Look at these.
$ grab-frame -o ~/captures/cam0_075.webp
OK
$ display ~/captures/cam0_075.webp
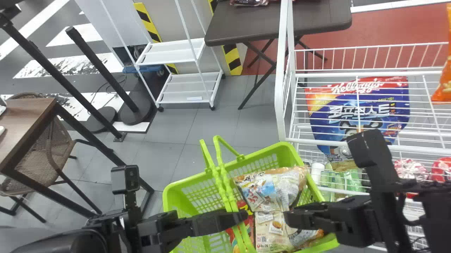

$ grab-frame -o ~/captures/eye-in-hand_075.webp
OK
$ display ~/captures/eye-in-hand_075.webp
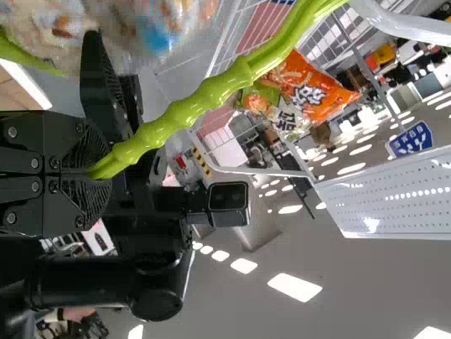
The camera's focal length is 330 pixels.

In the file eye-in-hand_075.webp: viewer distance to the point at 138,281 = 42.4 cm
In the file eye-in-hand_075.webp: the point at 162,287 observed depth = 41.2 cm
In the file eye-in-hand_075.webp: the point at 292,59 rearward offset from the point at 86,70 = 44.6 cm
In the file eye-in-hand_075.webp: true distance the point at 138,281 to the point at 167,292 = 4.3 cm
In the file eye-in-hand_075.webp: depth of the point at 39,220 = 13.3 cm
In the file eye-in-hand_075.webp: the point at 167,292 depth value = 41.2 cm
